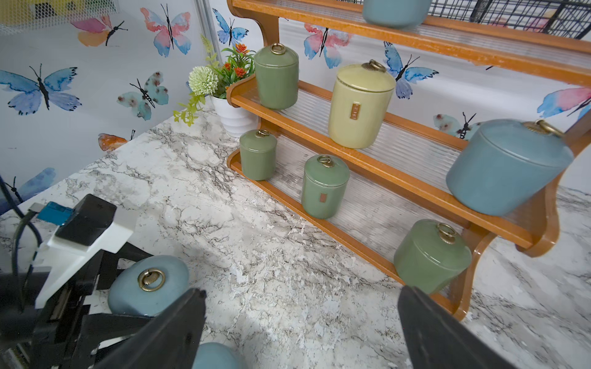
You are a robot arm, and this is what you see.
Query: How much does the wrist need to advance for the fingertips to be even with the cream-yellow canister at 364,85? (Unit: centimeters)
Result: about 21.6 cm
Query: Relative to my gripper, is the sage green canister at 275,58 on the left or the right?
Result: left
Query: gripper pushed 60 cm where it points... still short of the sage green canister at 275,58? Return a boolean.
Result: false
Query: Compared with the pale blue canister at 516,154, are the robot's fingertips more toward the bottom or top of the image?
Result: bottom
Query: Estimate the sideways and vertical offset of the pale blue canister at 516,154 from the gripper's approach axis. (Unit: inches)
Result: 7.8 in to the right and 1.0 in up
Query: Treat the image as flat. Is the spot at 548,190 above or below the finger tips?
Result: above
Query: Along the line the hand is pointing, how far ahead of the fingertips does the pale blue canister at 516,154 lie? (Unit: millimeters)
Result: about 123 mm
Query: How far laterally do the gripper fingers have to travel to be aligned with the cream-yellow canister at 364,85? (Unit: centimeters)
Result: 7.6 cm to the right
